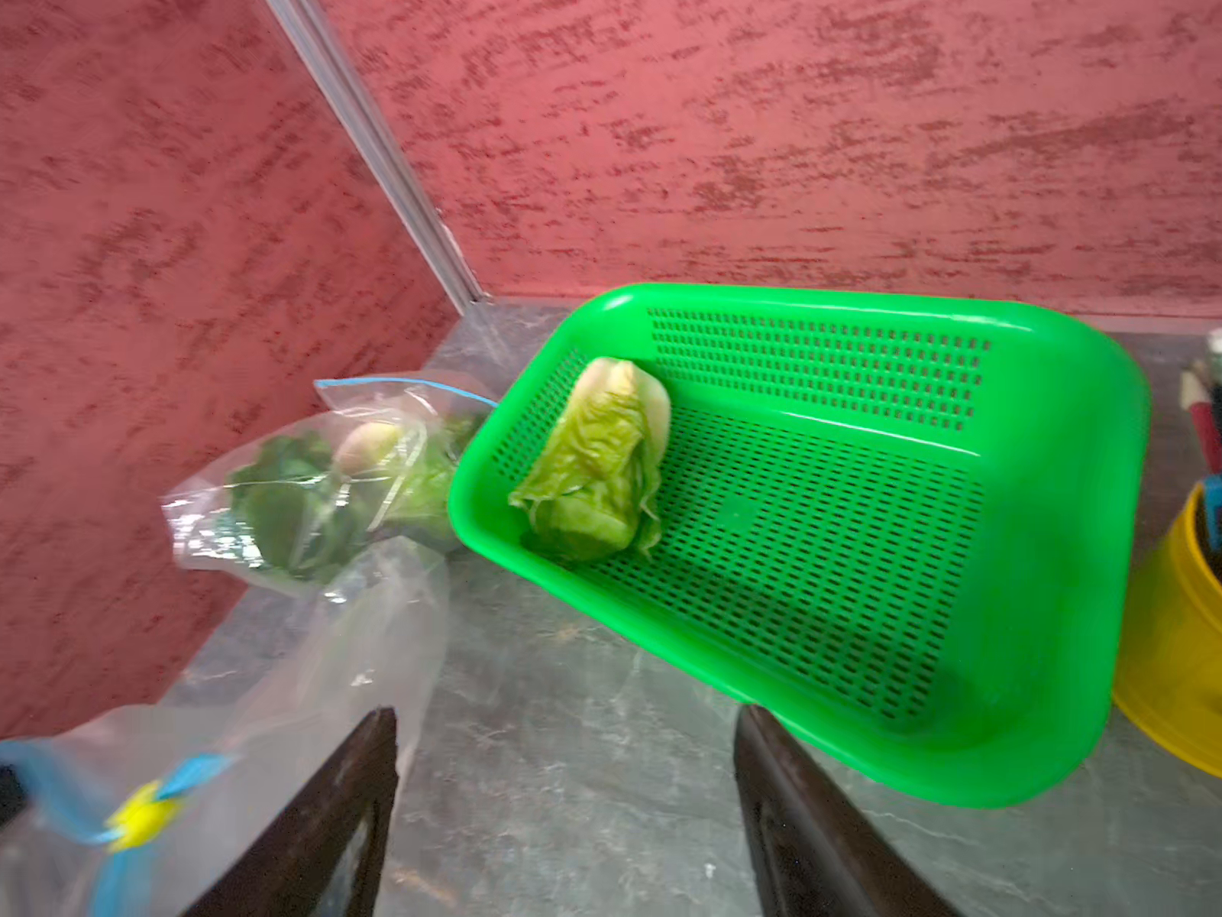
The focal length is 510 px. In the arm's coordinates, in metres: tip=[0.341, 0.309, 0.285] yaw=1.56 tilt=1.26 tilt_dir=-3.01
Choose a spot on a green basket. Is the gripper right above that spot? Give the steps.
Green basket: pixel (884, 575)
Where the gripper would land: (765, 902)
Offset right in the image ≈ 0.116 m
Offset up in the image ≈ 0.149 m
Image right, in the arm's axes = (cos(yaw), sin(yaw)) = (cos(1.56), sin(1.56)) = (0.011, 1.000)
Image up, in the arm's axes = (-sin(yaw), cos(yaw)) = (-1.000, 0.011)
Move = offset right * image right + offset up * image up = 0.116 * (0.011, 1.000) + 0.149 * (-1.000, 0.011) = (-0.148, 0.118) m
Goal = tip + move = (0.341, 0.309) + (-0.148, 0.118) = (0.193, 0.427) m
Distance to move = sqrt((-0.148)^2 + 0.118^2) = 0.189 m
Lined up (within 0.02 m)? 0.189 >= 0.02, so no
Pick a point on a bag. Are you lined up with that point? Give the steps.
Bag: pixel (344, 482)
Where the gripper would land: (765, 902)
Offset right in the image ≈ -0.231 m
Offset up in the image ≈ 0.230 m
Image right, in the arm's axes = (cos(yaw), sin(yaw)) = (cos(1.56), sin(1.56)) = (0.011, 1.000)
Image up, in the arm's axes = (-sin(yaw), cos(yaw)) = (-1.000, 0.011)
Move = offset right * image right + offset up * image up = -0.231 * (0.011, 1.000) + 0.230 * (-1.000, 0.011) = (-0.233, -0.228) m
Goal = tip + move = (0.341, 0.309) + (-0.233, -0.228) = (0.108, 0.081) m
Distance to move = sqrt((-0.233)^2 + (-0.228)^2) = 0.326 m
Lined up (within 0.02 m)? 0.326 >= 0.02, so no
